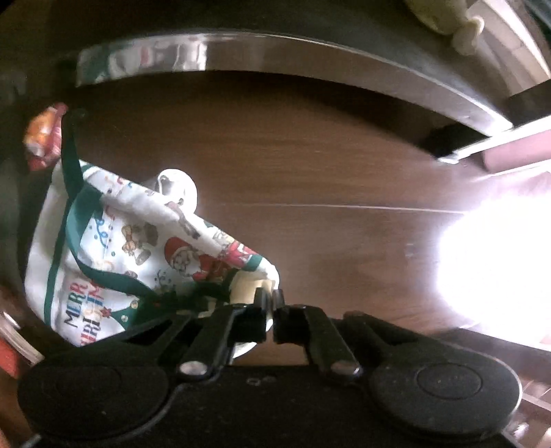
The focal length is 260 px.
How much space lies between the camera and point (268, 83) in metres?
0.193

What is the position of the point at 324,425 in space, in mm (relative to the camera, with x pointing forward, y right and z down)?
(39, 10, 37)

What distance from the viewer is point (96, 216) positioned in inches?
5.15

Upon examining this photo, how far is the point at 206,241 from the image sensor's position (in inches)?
5.70

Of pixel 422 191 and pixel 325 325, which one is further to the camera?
pixel 422 191

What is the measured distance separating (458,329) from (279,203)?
25.8 cm

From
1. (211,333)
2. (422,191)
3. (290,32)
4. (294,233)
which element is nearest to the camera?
(211,333)

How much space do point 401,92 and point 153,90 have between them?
187mm

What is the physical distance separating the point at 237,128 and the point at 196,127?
32 mm

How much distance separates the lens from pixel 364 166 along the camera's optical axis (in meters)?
0.208

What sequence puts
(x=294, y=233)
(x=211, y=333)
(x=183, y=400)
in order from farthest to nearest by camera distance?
(x=294, y=233) → (x=211, y=333) → (x=183, y=400)

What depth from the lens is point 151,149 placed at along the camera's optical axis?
170mm

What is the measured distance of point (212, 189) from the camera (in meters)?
0.179

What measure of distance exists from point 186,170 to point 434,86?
182 mm

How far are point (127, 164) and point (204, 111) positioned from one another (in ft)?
0.236

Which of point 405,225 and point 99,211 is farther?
point 405,225

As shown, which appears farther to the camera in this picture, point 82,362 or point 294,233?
point 294,233

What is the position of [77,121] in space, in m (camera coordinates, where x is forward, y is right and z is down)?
(0.153, -0.162, -0.095)

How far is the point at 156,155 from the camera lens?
17.1 cm

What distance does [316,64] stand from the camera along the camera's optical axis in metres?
0.116

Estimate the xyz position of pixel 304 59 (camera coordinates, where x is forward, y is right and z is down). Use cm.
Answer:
(11.2, 1.8, -9.3)

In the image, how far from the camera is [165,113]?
173 mm

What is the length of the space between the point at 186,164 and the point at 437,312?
0.278 m
